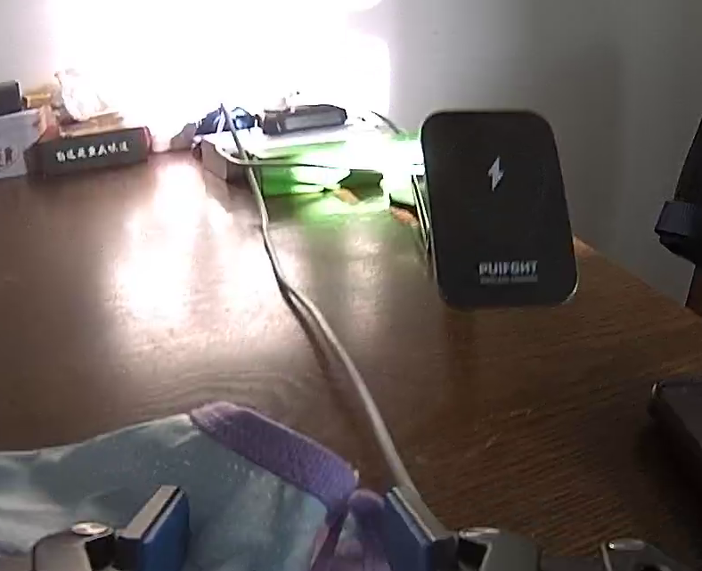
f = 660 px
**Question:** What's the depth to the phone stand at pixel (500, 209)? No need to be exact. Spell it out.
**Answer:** Twenty-seven centimetres.

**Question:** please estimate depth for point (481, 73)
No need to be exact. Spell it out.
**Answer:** Eighty centimetres.

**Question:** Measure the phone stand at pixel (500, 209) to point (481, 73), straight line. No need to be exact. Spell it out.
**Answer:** Fifty-nine centimetres.

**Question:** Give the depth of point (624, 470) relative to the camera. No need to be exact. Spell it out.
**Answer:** Twenty-one centimetres.

